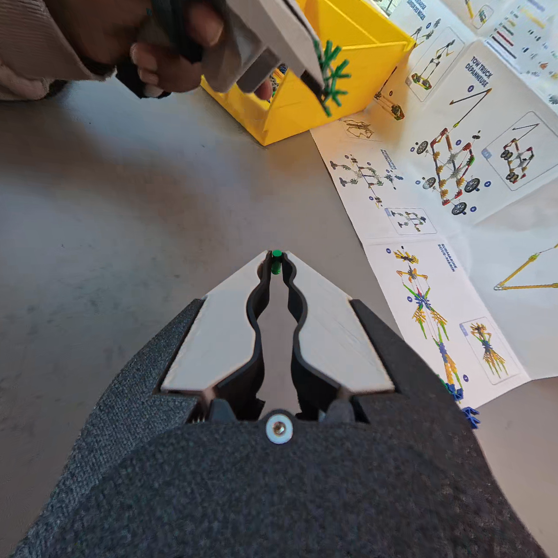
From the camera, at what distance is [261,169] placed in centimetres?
27.7

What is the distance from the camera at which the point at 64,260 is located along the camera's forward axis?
17.0 cm

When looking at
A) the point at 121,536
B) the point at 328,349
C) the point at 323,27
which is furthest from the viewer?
the point at 323,27

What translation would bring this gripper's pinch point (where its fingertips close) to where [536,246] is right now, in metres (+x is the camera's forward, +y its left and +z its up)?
(0.108, -0.287, 0.022)

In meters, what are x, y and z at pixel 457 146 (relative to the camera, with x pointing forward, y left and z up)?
(0.314, -0.239, 0.178)

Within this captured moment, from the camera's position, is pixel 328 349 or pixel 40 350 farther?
pixel 40 350

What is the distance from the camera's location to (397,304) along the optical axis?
24.9 centimetres

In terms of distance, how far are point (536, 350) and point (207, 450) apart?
363 millimetres

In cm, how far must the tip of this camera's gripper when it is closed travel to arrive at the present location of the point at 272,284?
6.5

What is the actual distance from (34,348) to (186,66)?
214 millimetres

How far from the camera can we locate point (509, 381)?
0.248 metres

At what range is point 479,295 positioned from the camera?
293 mm

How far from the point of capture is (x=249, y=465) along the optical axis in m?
0.046

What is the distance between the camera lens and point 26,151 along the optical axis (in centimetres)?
19.7

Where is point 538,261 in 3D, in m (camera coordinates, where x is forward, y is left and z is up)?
(0.259, -0.287, 0.020)

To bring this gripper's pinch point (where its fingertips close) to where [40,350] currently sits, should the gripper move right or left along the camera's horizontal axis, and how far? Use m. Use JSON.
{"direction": "left", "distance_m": 0.147}

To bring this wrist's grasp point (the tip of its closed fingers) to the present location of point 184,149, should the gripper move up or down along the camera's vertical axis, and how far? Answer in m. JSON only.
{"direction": "up", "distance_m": 0.125}

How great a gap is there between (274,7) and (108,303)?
0.200 meters

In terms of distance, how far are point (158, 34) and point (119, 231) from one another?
0.453 ft

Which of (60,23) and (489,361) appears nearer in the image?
(60,23)

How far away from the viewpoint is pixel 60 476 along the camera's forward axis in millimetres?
123

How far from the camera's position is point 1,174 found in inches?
7.19

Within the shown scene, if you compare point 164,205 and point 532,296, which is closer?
point 164,205

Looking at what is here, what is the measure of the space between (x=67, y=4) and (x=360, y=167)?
0.319 metres

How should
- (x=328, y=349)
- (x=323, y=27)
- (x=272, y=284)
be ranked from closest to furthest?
(x=328, y=349), (x=272, y=284), (x=323, y=27)

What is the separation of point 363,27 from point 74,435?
23.49 inches

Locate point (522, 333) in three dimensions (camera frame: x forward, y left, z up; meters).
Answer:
(0.264, -0.274, -0.061)
